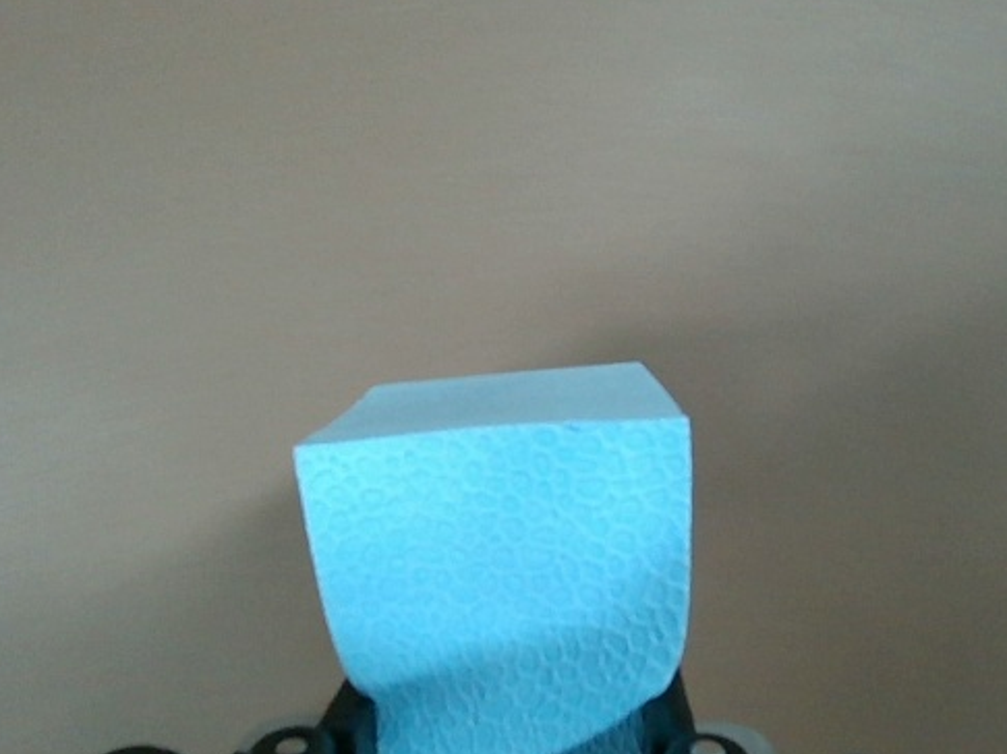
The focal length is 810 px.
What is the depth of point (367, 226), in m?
0.25
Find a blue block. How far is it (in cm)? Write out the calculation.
Pixel: (502, 516)
Endpoints: (323, 599), (689, 558)
Size in pixels = √((689 - 323)² + (599 - 558)²) = 368 px
Real size ≈ 5.5 cm
Depth = focal length × real size / size in pixels = 810 × 5.5 / 368 = 12.1 cm
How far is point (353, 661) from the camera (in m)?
0.12
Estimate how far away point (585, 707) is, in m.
0.12
